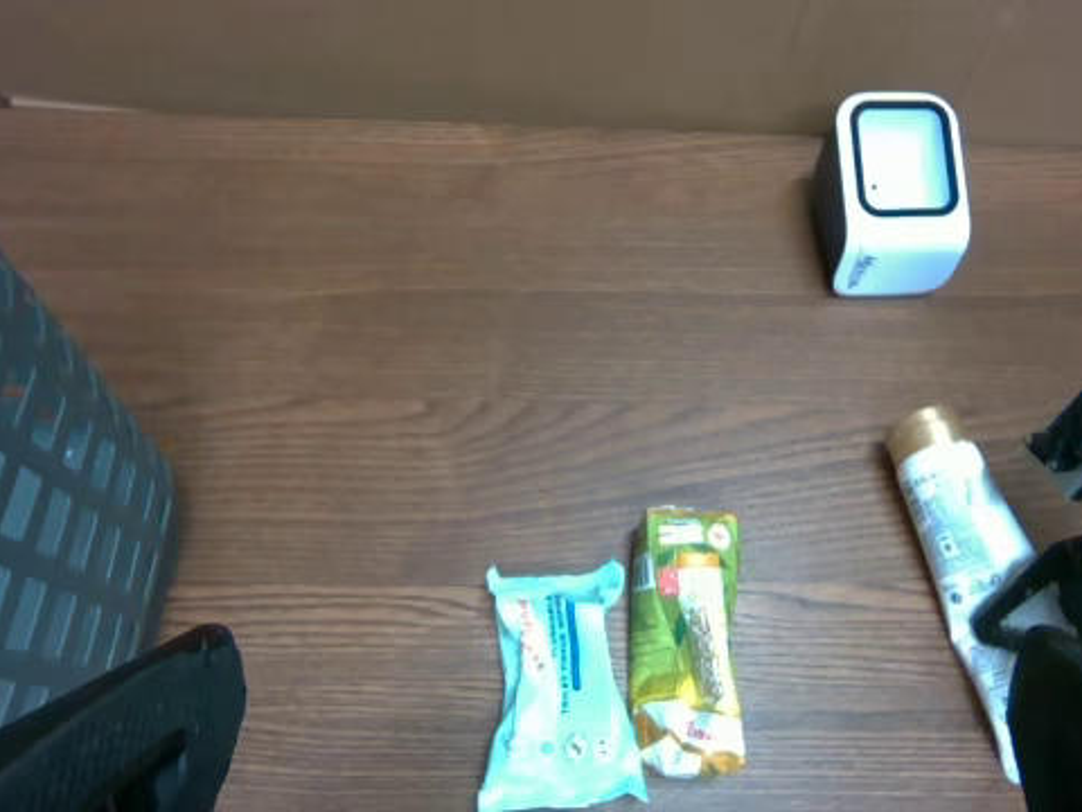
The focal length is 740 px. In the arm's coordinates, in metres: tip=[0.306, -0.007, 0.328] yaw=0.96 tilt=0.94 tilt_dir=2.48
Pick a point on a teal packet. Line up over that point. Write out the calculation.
Teal packet: at (562, 765)
Where the gripper would land: (562, 756)
Gap right in the picture ≈ 0.000 m
Gap up in the picture ≈ -0.004 m
Picture right, in the arm's axes = (cos(yaw), sin(yaw)) = (cos(0.96), sin(0.96)) = (0.574, 0.819)
Picture up, in the arm's axes = (-sin(yaw), cos(yaw)) = (-0.819, 0.574)
Move = gap right * picture right + gap up * picture up = 0.000 * (0.574, 0.819) + (-0.004) * (-0.819, 0.574) = (0.003, -0.002) m
Goal = tip + move = (0.306, -0.007) + (0.003, -0.002) = (0.309, -0.009) m
Length of the move = sqrt(0.003^2 + (-0.002)^2) = 0.004 m
Lined up already (within 0.02 m)? 0.004 < 0.02, so yes
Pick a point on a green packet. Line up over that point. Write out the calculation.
Green packet: at (688, 542)
Where the gripper would land: (562, 756)
Gap right in the picture ≈ 0.064 m
Gap up in the picture ≈ 0.106 m
Picture right, in the arm's axes = (cos(yaw), sin(yaw)) = (cos(0.96), sin(0.96)) = (0.574, 0.819)
Picture up, in the arm's axes = (-sin(yaw), cos(yaw)) = (-0.819, 0.574)
Move = gap right * picture right + gap up * picture up = 0.064 * (0.574, 0.819) + 0.106 * (-0.819, 0.574) = (-0.050, 0.113) m
Goal = tip + move = (0.306, -0.007) + (-0.050, 0.113) = (0.256, 0.106) m
Length of the move = sqrt((-0.050)^2 + 0.113^2) = 0.124 m
Lined up already (within 0.02 m)? 0.124 >= 0.02, so no
